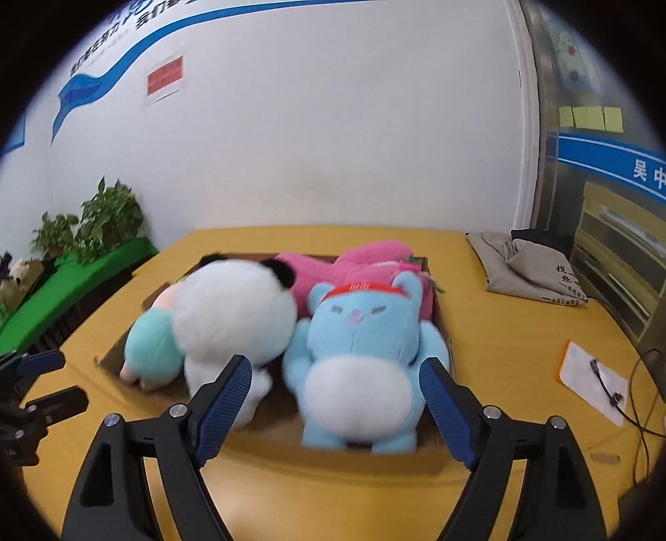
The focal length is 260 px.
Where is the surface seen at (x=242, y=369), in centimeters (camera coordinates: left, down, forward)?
(4.1, 3.6, 10.3)

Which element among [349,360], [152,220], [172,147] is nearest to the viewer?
[349,360]

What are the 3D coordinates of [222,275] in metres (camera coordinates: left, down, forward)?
(0.119, -0.012, 0.252)

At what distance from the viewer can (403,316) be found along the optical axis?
0.789ft

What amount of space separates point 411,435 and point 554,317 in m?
0.443

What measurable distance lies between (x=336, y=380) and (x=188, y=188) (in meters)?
1.045

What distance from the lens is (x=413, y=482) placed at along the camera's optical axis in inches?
7.87

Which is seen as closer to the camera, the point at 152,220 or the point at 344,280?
the point at 344,280

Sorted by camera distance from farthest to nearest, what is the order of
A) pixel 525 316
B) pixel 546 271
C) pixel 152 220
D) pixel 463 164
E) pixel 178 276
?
pixel 152 220 > pixel 463 164 > pixel 178 276 > pixel 546 271 > pixel 525 316

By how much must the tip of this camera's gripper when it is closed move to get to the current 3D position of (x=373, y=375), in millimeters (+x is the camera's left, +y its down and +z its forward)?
(-31, 38, 77)

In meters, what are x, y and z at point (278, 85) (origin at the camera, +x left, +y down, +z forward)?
(0.191, -0.678, 0.650)

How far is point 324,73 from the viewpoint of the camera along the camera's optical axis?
61.6 cm

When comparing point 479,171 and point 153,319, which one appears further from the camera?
point 479,171

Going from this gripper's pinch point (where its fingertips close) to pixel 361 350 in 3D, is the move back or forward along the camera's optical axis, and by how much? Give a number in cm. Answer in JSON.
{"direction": "forward", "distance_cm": 9.1}

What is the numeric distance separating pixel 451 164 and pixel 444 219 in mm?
200

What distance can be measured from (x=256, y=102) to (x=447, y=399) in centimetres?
96.7

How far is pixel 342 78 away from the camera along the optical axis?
618 mm

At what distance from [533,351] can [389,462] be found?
0.331 meters

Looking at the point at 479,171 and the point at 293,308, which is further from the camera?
the point at 479,171

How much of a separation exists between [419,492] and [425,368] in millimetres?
197

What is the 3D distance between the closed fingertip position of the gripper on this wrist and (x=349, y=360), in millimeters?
93

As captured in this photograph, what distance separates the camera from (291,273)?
0.941 ft

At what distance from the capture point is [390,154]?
2.429ft

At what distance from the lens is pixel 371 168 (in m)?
0.777

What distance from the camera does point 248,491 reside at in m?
0.194

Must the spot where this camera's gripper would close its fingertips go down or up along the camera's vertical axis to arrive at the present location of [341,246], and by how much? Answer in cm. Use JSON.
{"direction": "up", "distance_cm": 15.2}

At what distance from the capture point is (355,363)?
8.43 inches
